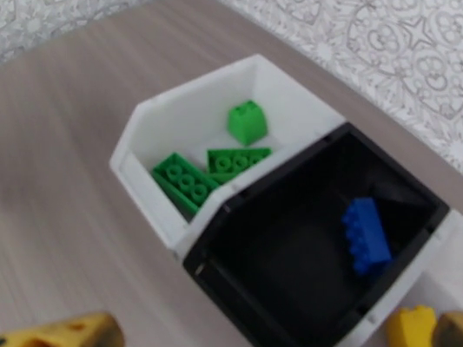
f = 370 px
Would it be wrong to say the gripper is to the right of the blue lego near (370, 251) in the wrist camera image?
Answer:
yes
Which one, the yellow brick near (409, 326) or the green lego near (247, 125), is not the rightmost of the two?
Answer:
the green lego
If you had to point to where the blue lego near (370, 251) isn't, would you point right or left of centre?
Answer:
left
Counting pixel columns from the left edge, does the yellow brick near (409, 326) sit in a higher-numbered column than the green lego near (247, 125)?
Answer:
yes
